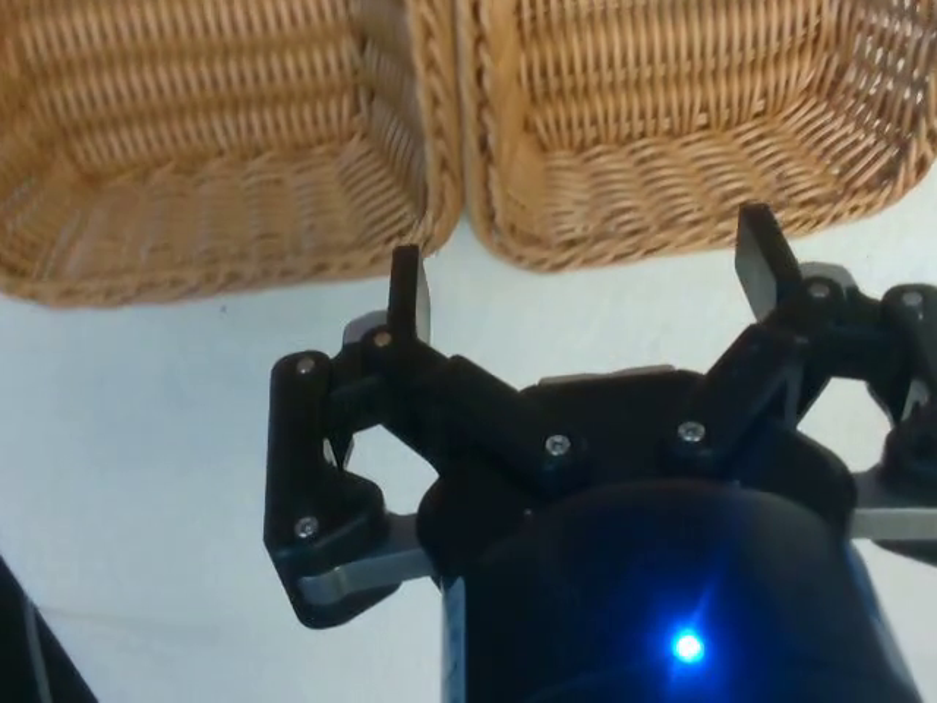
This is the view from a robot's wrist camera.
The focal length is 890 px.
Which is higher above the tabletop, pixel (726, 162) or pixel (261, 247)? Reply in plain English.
Of pixel (726, 162) and pixel (261, 247), pixel (261, 247) is higher.

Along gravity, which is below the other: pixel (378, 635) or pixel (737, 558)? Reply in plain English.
Of pixel (378, 635) and pixel (737, 558), pixel (378, 635) is lower.

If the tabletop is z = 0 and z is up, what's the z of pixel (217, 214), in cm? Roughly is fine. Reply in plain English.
Pixel (217, 214) is 3 cm above the tabletop.

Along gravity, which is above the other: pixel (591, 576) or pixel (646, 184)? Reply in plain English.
Of pixel (591, 576) and pixel (646, 184), pixel (591, 576) is higher.

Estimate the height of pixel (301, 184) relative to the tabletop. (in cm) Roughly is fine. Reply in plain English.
Pixel (301, 184) is 2 cm above the tabletop.

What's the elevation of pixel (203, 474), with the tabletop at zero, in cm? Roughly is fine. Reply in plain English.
Pixel (203, 474) is 0 cm above the tabletop.

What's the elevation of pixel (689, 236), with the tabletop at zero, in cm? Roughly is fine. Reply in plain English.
Measured up from the tabletop, pixel (689, 236) is at 6 cm.

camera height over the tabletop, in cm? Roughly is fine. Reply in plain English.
The camera is 37 cm above the tabletop.

